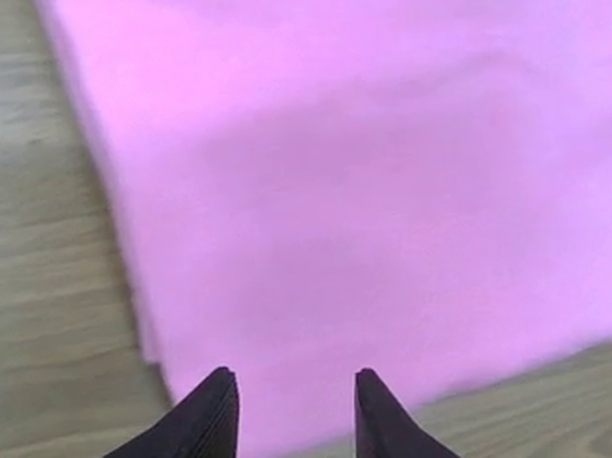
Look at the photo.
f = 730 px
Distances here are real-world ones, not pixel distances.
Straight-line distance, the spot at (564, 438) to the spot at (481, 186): 0.120 metres.
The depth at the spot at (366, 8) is 0.237 metres.
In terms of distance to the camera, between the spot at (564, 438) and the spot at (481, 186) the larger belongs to the spot at (564, 438).
